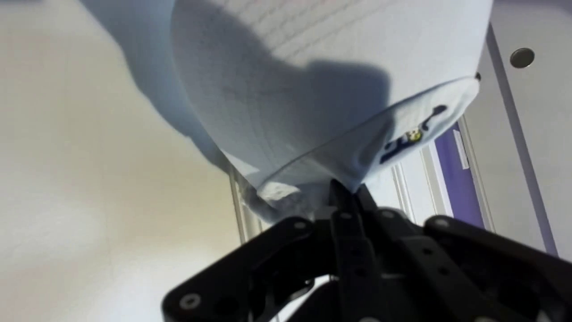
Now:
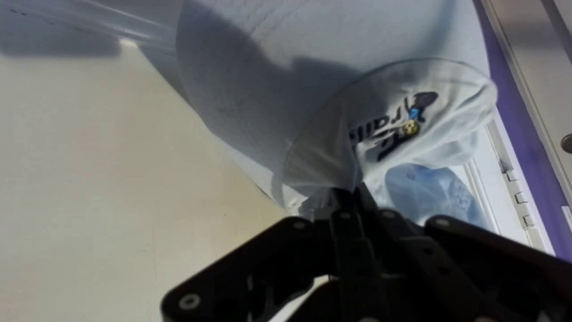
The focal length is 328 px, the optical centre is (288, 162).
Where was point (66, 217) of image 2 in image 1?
out of view
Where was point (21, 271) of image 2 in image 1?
out of view
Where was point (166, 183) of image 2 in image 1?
out of view
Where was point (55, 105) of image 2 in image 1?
out of view
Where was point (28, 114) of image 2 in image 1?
out of view
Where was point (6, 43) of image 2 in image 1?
out of view
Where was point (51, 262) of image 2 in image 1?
out of view
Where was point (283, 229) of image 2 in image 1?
on the gripper
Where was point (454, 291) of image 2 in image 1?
on the gripper
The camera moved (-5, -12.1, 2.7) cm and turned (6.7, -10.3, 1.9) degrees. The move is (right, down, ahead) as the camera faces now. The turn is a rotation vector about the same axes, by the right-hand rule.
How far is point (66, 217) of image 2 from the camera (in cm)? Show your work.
In image 1: out of view, so can't triangulate
Depth by eye ≈ 16.9 cm
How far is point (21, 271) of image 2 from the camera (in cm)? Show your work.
In image 1: out of view, so can't triangulate
Depth by eye ≈ 15.2 cm
